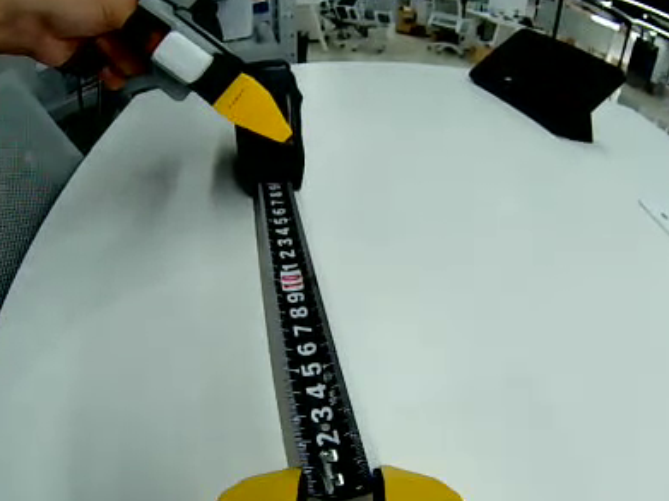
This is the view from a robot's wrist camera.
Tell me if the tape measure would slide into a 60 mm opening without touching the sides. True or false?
True
